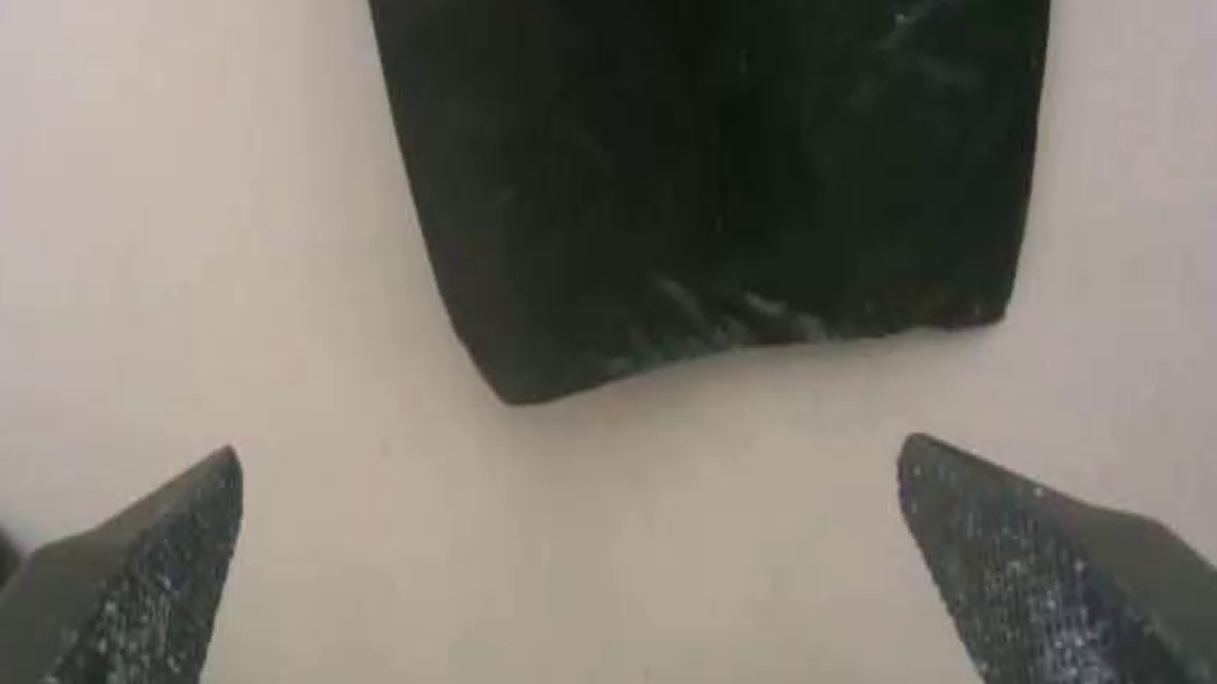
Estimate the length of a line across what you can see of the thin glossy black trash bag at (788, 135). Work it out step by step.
Actual size: about 30.3 cm
Endpoints: (400, 135), (1035, 135)
Size in pixels = 1035 - 400 = 635 px
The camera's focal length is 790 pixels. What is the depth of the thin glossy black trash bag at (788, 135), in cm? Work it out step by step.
Distance = focal length * actual size / size in pixels = 790 * 30.3 / 635 = 37.7 cm
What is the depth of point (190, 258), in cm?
56.7
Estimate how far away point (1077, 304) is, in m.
0.391
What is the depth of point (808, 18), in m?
0.353
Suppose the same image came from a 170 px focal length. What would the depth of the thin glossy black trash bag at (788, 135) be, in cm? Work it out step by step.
Distance = focal length * actual size / size in pixels = 170 * 30.3 / 635 = 8.1 cm
